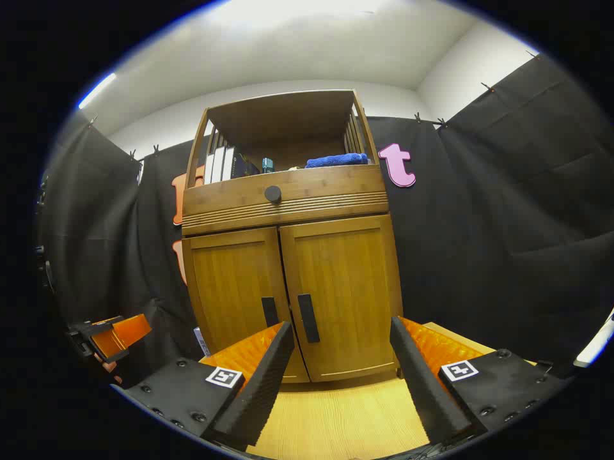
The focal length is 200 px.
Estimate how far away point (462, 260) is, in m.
1.023
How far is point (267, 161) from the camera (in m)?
0.774
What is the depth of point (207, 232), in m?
0.465
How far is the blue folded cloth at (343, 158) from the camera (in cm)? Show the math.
Actual size ≈ 18.3 cm
Opposite edges: (306, 162), (368, 157)
Size in the image = √((368 − 306)² + (162 − 157)²) = 62 px
Distance from the camera = focal length × actual size / size in the image = 200 × 18.3 / 62 = 59.0 cm
